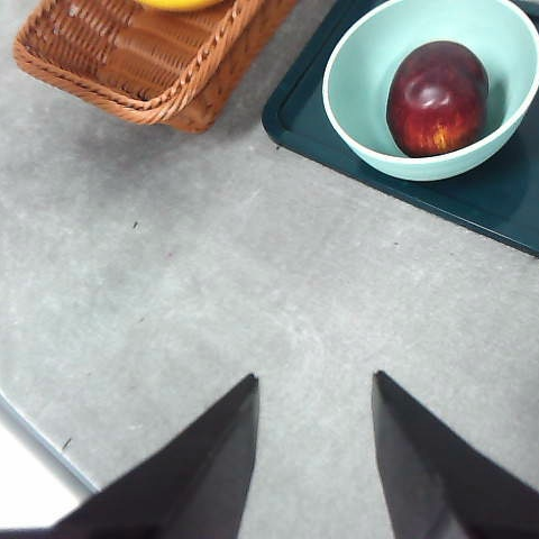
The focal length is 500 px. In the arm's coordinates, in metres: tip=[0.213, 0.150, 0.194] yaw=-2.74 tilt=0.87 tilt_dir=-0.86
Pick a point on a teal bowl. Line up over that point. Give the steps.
Teal bowl: at (495, 28)
Where the gripper would land: (419, 457)
Error right in the image ≈ 0.071 m
Error up in the image ≈ 0.228 m
Image right, in the arm's axes = (cos(yaw), sin(yaw)) = (cos(-2.74), sin(-2.74)) = (-0.920, -0.391)
Image up, in the arm's axes = (-sin(yaw), cos(yaw)) = (0.391, -0.920)
Move = error right × image right + error up × image up = 0.071 × (-0.920, -0.391) + 0.228 × (0.391, -0.920) = (0.024, -0.238) m
New position = tip + move = (0.213, 0.150) + (0.024, -0.238) = (0.237, -0.088) m
Length of the move = √(0.024² + (-0.238)²) = 0.239 m
Lined up before moving (within 0.02 m)? 0.239 ≥ 0.02, so no
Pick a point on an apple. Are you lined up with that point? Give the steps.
Apple: at (440, 84)
Where the gripper would land: (419, 457)
Error right in the image ≈ 0.037 m
Error up in the image ≈ 0.184 m
Image right, in the arm's axes = (cos(yaw), sin(yaw)) = (cos(-2.74), sin(-2.74)) = (-0.920, -0.391)
Image up, in the arm's axes = (-sin(yaw), cos(yaw)) = (0.391, -0.920)
Move = error right × image right + error up × image up = 0.037 × (-0.920, -0.391) + 0.184 × (0.391, -0.920) = (0.038, -0.184) m
New position = tip + move = (0.213, 0.150) + (0.038, -0.184) = (0.251, -0.034) m
Length of the move = √(0.038² + (-0.184)²) = 0.188 m
Lined up (within 0.02 m)? 0.188 ≥ 0.02, so no
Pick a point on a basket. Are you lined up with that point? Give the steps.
Basket: at (151, 66)
Where the gripper would land: (419, 457)
Error right in the image ≈ -0.191 m
Error up in the image ≈ 0.307 m
Image right, in the arm's axes = (cos(yaw), sin(yaw)) = (cos(-2.74), sin(-2.74)) = (-0.920, -0.391)
Image up, in the arm's axes = (-sin(yaw), cos(yaw)) = (0.391, -0.920)
Move = error right × image right + error up × image up = -0.191 × (-0.920, -0.391) + 0.307 × (0.391, -0.920) = (0.296, -0.208) m
New position = tip + move = (0.213, 0.150) + (0.296, -0.208) = (0.509, -0.058) m
Length of the move = √(0.296² + (-0.208)²) = 0.362 m
Lined up (within 0.02 m)? 0.362 ≥ 0.02, so no
